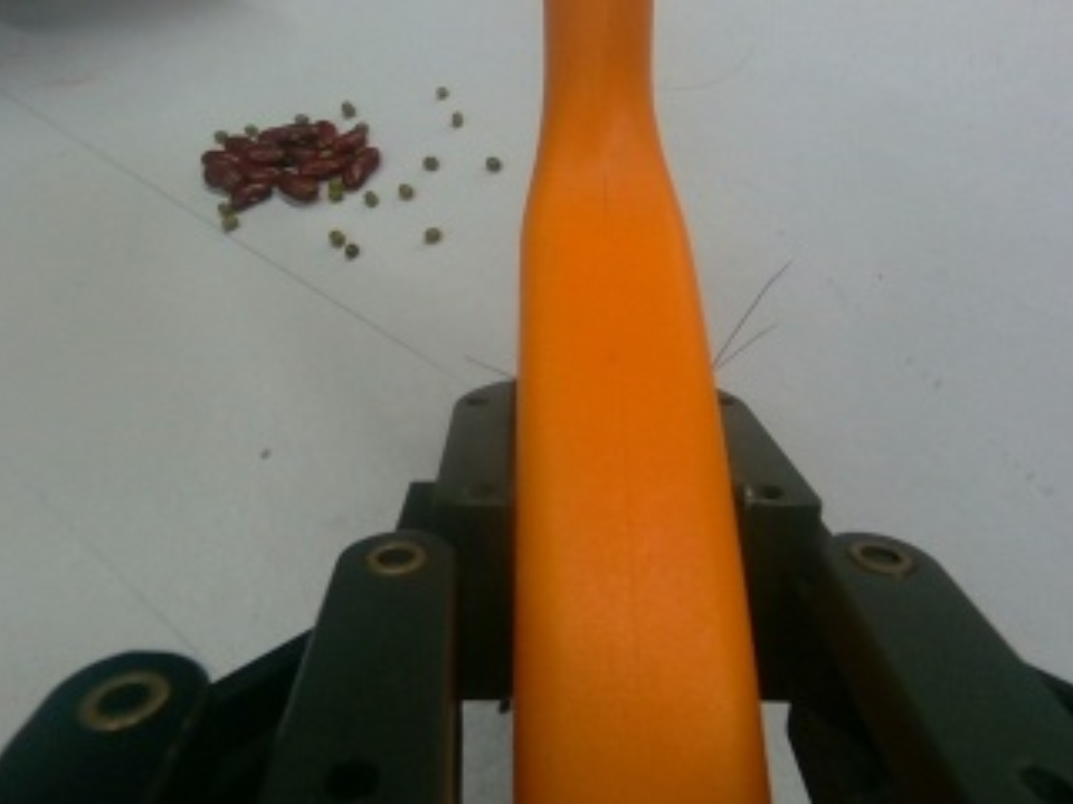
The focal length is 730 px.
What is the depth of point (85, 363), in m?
0.213
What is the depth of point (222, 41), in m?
0.292
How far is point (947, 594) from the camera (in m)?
0.066
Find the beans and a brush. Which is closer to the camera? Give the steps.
Beans: at (290, 169), depth ≈ 25.0 cm
Brush: at (608, 252), depth ≈ 9.5 cm
Comparison: 9.5 < 25.0
Closer: brush
